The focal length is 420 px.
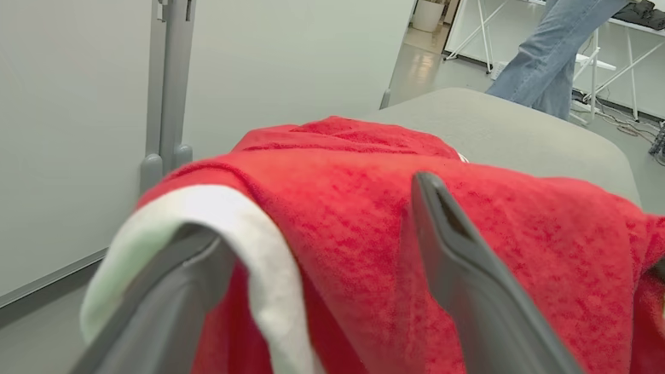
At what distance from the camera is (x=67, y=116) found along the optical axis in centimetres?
54.4

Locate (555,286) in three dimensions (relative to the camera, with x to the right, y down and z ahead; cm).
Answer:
(6.8, 3.0, 13.0)

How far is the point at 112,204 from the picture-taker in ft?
2.220

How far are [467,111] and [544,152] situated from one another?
8.09 inches

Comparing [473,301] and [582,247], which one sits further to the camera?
[582,247]

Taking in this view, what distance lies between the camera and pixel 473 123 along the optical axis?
81.9 centimetres

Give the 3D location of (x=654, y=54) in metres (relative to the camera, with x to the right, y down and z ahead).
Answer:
(2.520, -1.040, 3.198)

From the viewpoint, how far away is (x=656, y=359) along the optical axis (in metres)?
0.145

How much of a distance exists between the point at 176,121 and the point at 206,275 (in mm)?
696

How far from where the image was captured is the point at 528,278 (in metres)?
0.127

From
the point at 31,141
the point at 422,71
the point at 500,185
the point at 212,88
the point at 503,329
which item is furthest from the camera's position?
the point at 422,71

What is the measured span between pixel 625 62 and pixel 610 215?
4.081m

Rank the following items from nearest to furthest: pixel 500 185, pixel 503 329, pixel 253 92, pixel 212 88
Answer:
pixel 503 329, pixel 500 185, pixel 212 88, pixel 253 92

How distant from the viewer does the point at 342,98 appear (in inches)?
47.83

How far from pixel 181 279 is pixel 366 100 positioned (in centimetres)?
133.2

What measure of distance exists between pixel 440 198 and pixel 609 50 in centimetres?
413.8

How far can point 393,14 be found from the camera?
1.267 metres

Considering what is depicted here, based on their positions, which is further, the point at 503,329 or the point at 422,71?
the point at 422,71

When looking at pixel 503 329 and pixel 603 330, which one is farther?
pixel 603 330

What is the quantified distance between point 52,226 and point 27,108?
0.621ft

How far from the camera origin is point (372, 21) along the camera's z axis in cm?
117.2

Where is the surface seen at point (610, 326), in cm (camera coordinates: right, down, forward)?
(8.7, 4.4, 13.4)

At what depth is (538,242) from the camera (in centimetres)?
13.1
